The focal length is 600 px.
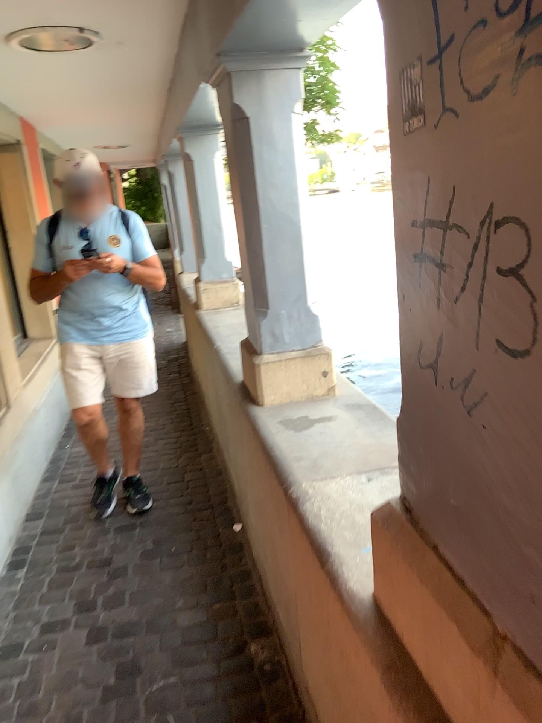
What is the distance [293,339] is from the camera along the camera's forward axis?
2.08 meters

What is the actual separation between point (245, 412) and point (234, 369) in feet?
1.87

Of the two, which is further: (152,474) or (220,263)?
(220,263)

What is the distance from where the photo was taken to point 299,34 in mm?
1622

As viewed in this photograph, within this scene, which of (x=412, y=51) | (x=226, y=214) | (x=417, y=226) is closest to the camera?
(x=412, y=51)

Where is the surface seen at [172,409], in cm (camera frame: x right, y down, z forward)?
(-69, 35, 416)

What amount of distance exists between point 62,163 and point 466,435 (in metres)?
2.27

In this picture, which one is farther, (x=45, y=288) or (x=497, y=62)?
(x=45, y=288)

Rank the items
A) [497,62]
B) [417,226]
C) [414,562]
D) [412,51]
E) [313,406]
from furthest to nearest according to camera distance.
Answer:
[313,406] > [414,562] > [417,226] > [412,51] > [497,62]

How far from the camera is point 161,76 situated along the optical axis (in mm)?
3260

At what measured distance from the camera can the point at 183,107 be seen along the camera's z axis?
3455 mm

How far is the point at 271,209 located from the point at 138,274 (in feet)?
3.11

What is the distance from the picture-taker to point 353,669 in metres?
1.09

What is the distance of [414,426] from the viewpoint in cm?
90

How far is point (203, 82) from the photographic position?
2088 mm

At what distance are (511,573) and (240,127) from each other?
1.61 metres

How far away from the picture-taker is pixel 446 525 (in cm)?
84

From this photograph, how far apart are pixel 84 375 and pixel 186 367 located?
5.44ft

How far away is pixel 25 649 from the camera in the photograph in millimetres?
2029

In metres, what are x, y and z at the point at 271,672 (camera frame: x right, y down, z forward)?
(0.00, 0.96, 1.85)

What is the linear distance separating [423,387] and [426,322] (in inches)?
3.8

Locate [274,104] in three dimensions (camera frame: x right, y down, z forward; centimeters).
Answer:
(1, -80, 189)

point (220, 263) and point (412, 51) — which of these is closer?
point (412, 51)
